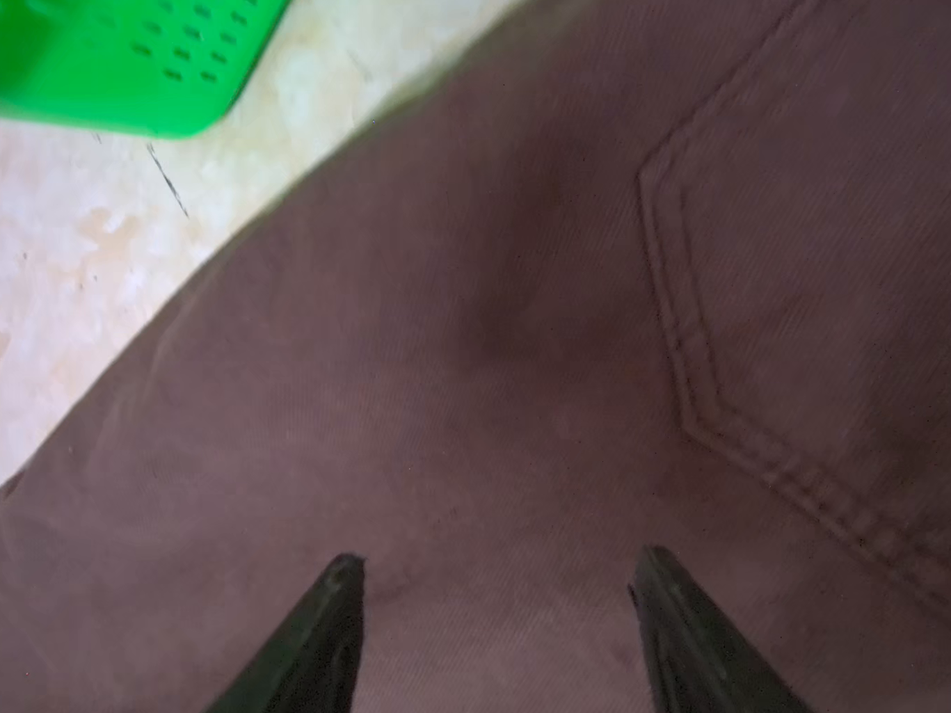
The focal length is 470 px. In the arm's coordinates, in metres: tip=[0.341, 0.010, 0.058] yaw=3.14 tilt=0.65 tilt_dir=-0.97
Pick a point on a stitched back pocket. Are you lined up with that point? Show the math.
Stitched back pocket: pixel (908, 278)
Going straight down, the gripper lands at: (559, 522)
Offset right in the image ~ 0.082 m
Offset up in the image ~ 0.062 m
Image right, in the arm's axes = (cos(yaw), sin(yaw)) = (cos(3.14), sin(3.14)) = (-1.000, 0.002)
Image up, in the arm's axes = (-sin(yaw), cos(yaw)) = (-0.002, -1.000)
Move = offset right * image right + offset up * image up = 0.082 * (-1.000, 0.002) + 0.062 * (-0.002, -1.000) = (-0.082, -0.062) m
Goal = tip + move = (0.341, 0.010) + (-0.082, -0.062) = (0.259, -0.052) m
Distance to move = sqrt((-0.082)**2 + (-0.062)**2) = 0.103 m
Lined up (within 0.02 m)? 0.103 >= 0.02, so no
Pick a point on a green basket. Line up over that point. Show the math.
Green basket: pixel (76, 24)
Going straight down, the gripper lands at: (559, 522)
Offset right in the image ~ -0.118 m
Offset up in the image ~ 0.129 m
Image right, in the arm's axes = (cos(yaw), sin(yaw)) = (cos(3.14), sin(3.14)) = (-1.000, 0.002)
Image up, in the arm's axes = (-sin(yaw), cos(yaw)) = (-0.002, -1.000)
Move = offset right * image right + offset up * image up = -0.118 * (-1.000, 0.002) + 0.129 * (-0.002, -1.000) = (0.118, -0.129) m
Goal = tip + move = (0.341, 0.010) + (0.118, -0.129) = (0.459, -0.119) m
Distance to move = sqrt(0.118**2 + (-0.129)**2) = 0.175 m
Already lined up (within 0.02 m)? 0.175 >= 0.02, so no
